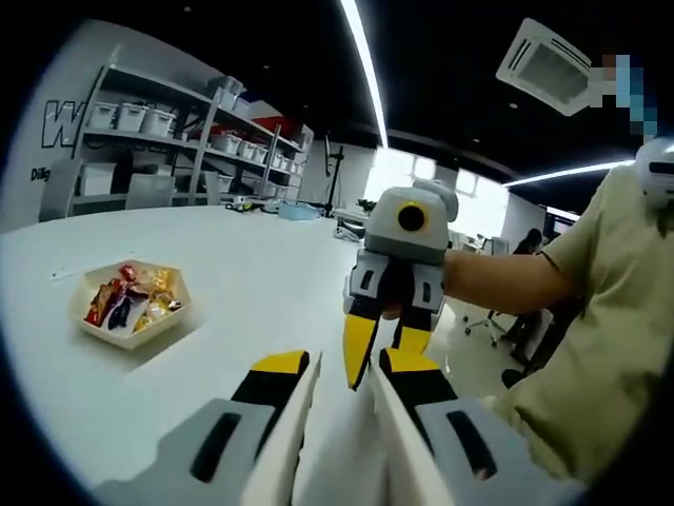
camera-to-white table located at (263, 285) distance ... 420 millimeters
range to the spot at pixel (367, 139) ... 5146 millimeters
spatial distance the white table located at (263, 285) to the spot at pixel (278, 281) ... 40 millimeters
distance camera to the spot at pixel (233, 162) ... 3021 millimeters
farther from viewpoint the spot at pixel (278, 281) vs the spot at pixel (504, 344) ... the spot at pixel (504, 344)
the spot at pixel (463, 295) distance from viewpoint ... 266 millimeters
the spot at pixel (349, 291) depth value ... 173 millimeters
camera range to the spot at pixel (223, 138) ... 2331 millimeters
